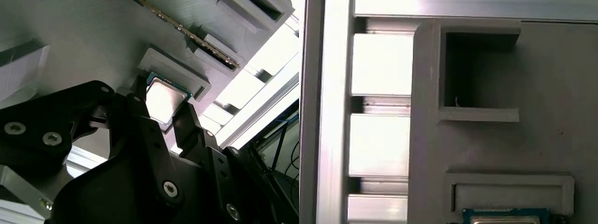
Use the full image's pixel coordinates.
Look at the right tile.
How far does the camera sit from the point at column 462, row 143?
Answer: 173 millimeters
What distance is the point at column 426, row 181 from the camera at?
Answer: 175 millimeters
depth from camera for the point at column 595, row 218
Answer: 167 millimeters
Tell me the distance from the camera to the point at column 466, row 182.
Answer: 162 millimeters
Give me the depth of the point at column 428, row 115.
Answer: 175 millimeters
What depth does the camera see the point at column 319, row 9 at?
Answer: 189 millimeters
What depth would a depth sensor at the camera report for the point at column 412, row 17?
Answer: 183 millimeters
